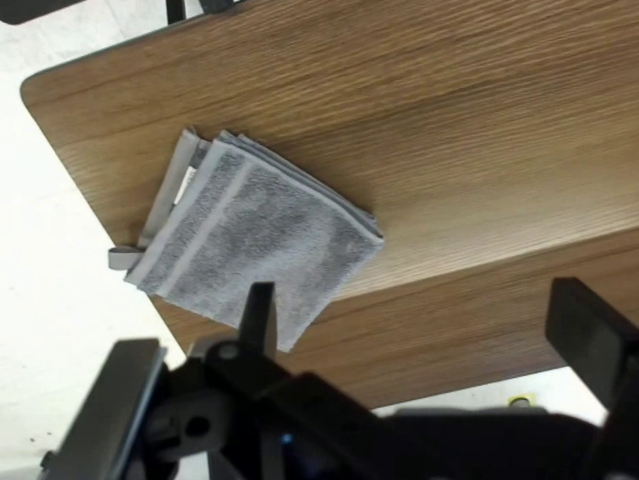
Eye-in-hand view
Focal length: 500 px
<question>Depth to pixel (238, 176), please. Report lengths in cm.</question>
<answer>Looks like 39.1 centimetres.</answer>
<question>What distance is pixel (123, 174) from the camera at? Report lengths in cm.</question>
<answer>About 40.6 centimetres.</answer>
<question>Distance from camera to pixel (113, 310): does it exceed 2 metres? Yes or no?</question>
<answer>no</answer>
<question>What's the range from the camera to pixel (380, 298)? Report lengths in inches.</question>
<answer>Its depth is about 18.7 inches.</answer>
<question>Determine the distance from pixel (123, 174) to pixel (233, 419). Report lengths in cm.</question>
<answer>I'd say 34.0 centimetres.</answer>
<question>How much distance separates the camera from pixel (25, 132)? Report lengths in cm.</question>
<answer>Close to 106.9 centimetres.</answer>
